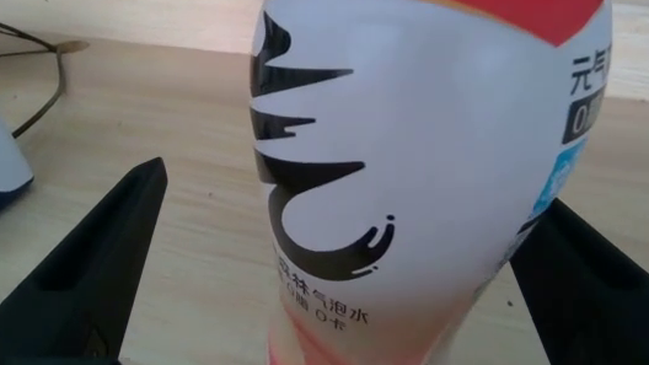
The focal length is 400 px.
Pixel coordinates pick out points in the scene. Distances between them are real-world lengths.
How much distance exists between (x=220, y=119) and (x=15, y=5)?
0.43m

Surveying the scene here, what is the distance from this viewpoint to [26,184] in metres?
0.27

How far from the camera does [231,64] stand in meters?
0.47

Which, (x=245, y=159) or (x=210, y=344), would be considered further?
(x=245, y=159)

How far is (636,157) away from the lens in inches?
13.64

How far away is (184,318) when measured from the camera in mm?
207

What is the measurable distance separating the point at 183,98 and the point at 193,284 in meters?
0.23

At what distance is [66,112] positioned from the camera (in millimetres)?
369

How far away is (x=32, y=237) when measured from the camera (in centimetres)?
24.3

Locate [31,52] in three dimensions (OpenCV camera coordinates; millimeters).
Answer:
(-370, -165, 483)

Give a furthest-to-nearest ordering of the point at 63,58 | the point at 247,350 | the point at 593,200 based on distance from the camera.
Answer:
the point at 63,58, the point at 593,200, the point at 247,350

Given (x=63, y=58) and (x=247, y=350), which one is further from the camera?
(x=63, y=58)

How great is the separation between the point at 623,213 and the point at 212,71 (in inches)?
15.81

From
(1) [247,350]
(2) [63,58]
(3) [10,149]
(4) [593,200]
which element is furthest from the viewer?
(2) [63,58]

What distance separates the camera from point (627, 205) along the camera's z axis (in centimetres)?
29.9

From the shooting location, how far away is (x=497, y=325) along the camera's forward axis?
0.709 ft

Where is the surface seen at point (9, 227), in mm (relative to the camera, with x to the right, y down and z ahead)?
(-206, 30, 248)

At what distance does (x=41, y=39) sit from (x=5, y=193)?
38.1cm

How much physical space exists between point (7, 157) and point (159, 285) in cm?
14.3

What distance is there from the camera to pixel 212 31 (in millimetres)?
500

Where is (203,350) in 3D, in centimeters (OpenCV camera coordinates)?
(-6.0, 8.3, 19.4)

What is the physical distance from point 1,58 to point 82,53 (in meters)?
0.09

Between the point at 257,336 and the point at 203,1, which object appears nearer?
the point at 257,336
